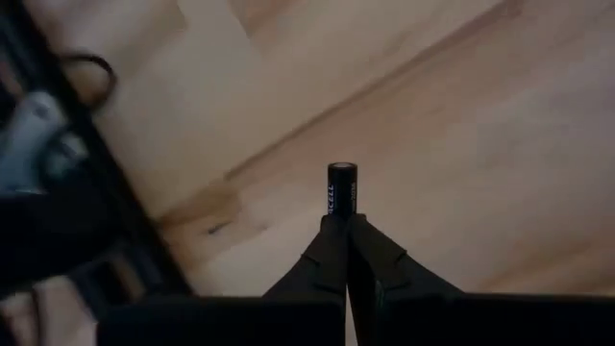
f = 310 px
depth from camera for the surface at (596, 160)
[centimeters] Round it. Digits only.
16
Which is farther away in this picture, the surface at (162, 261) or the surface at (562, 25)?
surface at (162, 261)
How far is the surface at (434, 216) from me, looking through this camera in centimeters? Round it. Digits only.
18
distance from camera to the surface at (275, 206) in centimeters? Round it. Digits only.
20
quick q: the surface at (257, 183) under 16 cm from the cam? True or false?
False
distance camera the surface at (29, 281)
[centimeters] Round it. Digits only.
16
